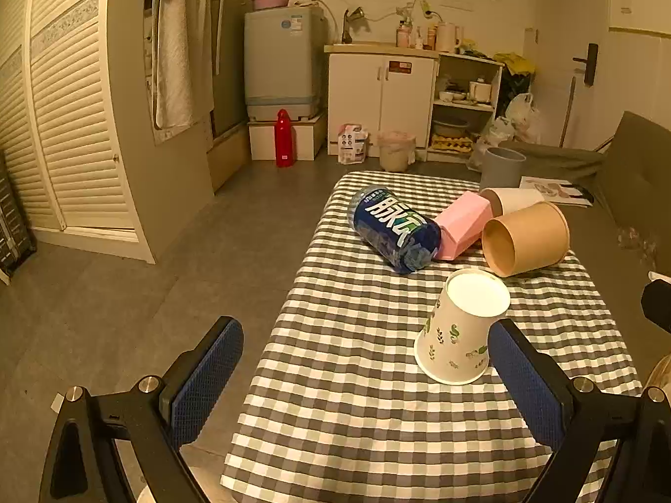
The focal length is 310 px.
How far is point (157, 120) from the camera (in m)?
0.952
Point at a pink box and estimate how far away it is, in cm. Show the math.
Pixel: (462, 223)
Endpoints: (444, 209), (473, 243)
Size in pixels = sqrt((473 - 444)**2 + (243 - 209)**2) = 45 px
Real size ~ 5.6 cm
Depth = focal length * real size / size in pixels = 310 * 5.6 / 45 = 38.6 cm
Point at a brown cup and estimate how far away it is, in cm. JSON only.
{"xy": [530, 238], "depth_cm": 30.8}
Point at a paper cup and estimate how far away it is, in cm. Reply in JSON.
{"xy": [451, 348], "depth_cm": 21.3}
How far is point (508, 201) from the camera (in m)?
0.385
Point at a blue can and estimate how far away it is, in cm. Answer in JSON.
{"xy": [404, 236], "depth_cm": 31.2}
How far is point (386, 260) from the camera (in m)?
0.366
